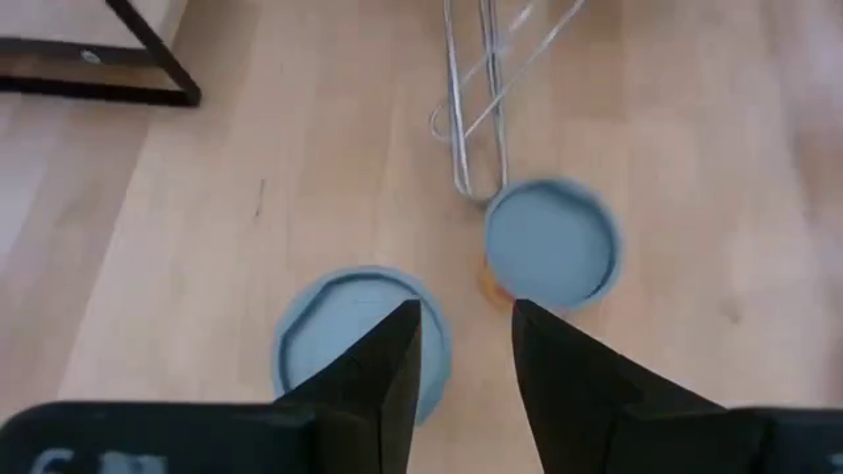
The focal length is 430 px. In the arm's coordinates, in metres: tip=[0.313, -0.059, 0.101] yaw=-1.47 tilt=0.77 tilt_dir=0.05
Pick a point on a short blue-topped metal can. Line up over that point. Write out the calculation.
Short blue-topped metal can: at (332, 325)
Going straight down, the gripper lands at: (447, 349)
Offset right in the picture ≈ -0.042 m
Offset up in the picture ≈ 0.008 m
Picture right, in the arm's axes = (cos(yaw), sin(yaw)) = (cos(-1.47), sin(-1.47)) = (0.101, -0.995)
Picture up, in the arm's axes = (-sin(yaw), cos(yaw)) = (0.995, 0.101)
Move = offset right × picture right + offset up × picture up = -0.042 × (0.101, -0.995) + 0.008 × (0.995, 0.101) = (0.004, 0.043) m
Target = tip + move = (0.313, -0.059) + (0.004, 0.043) = (0.317, -0.016) m
Distance to move = √(0.004² + 0.043²) = 0.043 m
Lined up already (within 0.02 m)? 0.043 ≥ 0.02, so no
